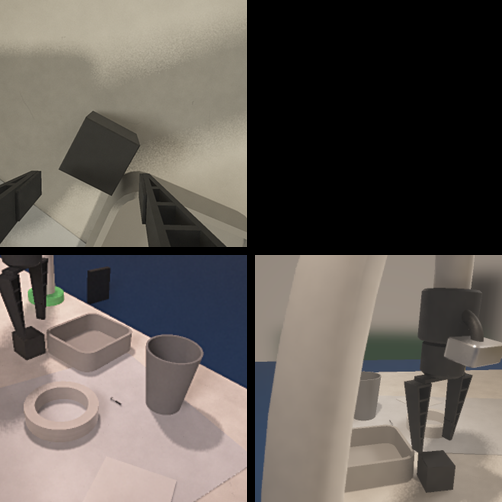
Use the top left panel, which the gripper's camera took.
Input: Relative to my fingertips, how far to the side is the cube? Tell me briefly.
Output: Roughly 0.5cm right.
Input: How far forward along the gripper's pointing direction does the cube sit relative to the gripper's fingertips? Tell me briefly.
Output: About 1.7cm.
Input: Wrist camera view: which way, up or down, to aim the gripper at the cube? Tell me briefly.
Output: Head up to aim at the cube.
